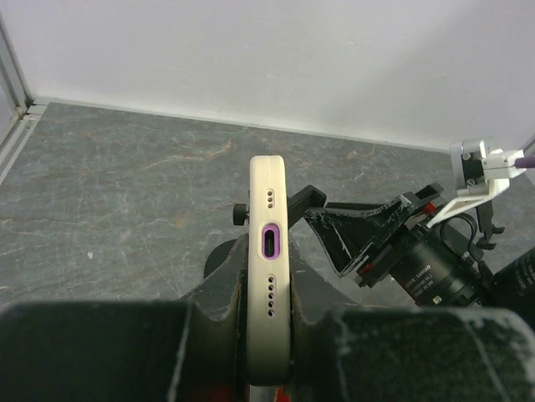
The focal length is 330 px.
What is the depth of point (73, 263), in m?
0.428
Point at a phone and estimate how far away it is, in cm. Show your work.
Position in the image: (268, 274)
Edges: (268, 156), (268, 384)
Size in the image = 384 − 156 = 228 px
Real size ≈ 6.9 cm
Depth = focal length × real size ÷ size in the image = 330 × 6.9 ÷ 228 = 10.0 cm
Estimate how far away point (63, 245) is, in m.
0.439
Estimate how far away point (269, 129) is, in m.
0.707
